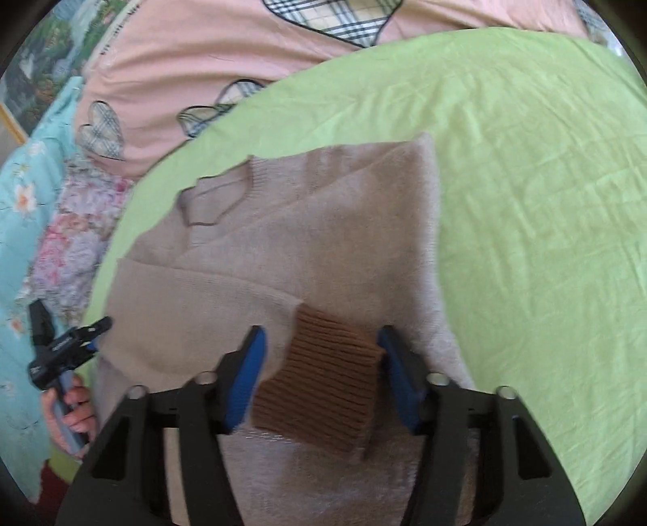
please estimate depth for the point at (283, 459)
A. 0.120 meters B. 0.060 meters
A
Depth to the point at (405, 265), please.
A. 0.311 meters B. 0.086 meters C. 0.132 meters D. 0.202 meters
C
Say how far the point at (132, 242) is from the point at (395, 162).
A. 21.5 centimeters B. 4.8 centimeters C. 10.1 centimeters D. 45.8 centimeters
D
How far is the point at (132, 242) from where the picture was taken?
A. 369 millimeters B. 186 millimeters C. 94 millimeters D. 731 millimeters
A
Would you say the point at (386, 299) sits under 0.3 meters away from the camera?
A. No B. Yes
B
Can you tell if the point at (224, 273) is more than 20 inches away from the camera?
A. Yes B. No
B
